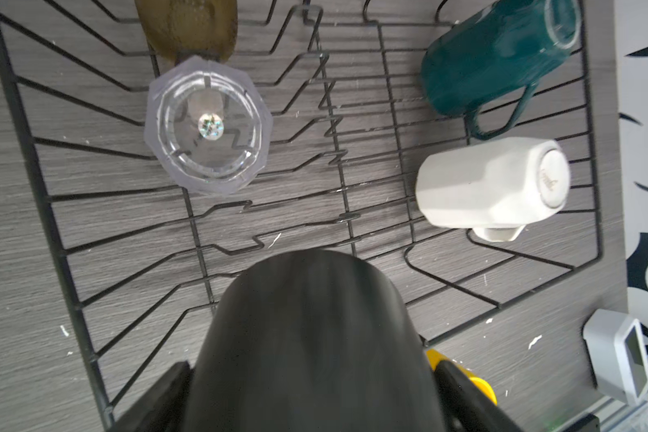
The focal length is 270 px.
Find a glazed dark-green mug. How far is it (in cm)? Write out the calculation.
Pixel: (495, 54)
Edge pixels: (465, 20), (539, 79)
Apparent size = sqrt((539 - 465)^2 + (79 - 20)^2) = 95 px
Physical size ≈ 8.6 cm
Distance = focal length * physical size / apparent size = 270 * 8.6 / 95 = 24.4 cm
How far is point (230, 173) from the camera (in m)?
0.158
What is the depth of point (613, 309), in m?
0.528
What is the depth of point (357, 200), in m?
0.311
